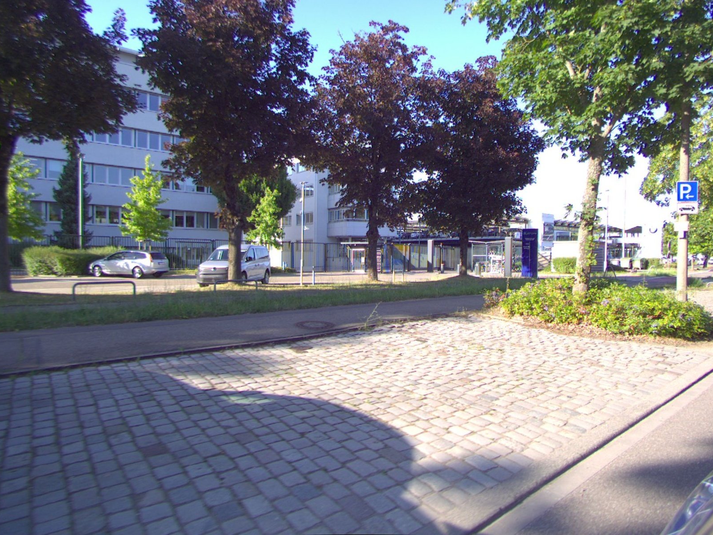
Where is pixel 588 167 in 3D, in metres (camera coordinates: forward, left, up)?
(9.96, -5.28, 2.18)

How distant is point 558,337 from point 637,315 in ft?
6.02

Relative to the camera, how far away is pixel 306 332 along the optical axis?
25.5ft

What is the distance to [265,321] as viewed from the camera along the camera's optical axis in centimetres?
858

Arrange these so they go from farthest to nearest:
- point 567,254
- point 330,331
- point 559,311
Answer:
point 567,254 > point 559,311 > point 330,331

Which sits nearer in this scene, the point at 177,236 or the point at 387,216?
the point at 387,216

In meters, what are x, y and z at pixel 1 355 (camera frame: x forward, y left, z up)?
(5.64, 4.49, -1.06)

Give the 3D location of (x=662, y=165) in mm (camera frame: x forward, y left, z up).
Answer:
(26251, -18336, 5879)

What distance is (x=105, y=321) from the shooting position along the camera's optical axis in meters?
8.11

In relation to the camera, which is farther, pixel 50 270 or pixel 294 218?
pixel 294 218

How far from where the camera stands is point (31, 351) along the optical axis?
230 inches

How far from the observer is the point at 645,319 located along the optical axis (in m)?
8.20

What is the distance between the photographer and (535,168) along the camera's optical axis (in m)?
23.8

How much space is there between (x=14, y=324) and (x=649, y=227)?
6793cm

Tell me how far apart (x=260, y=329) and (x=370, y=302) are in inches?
191

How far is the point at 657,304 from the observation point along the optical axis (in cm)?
852

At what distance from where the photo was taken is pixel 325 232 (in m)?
59.6

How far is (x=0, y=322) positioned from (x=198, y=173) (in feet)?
29.5

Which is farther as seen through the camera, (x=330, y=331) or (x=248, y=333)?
(x=330, y=331)

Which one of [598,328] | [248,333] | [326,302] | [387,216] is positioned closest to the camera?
[248,333]

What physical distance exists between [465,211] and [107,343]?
1810cm

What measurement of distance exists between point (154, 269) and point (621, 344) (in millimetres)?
23067

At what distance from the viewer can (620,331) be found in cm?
834
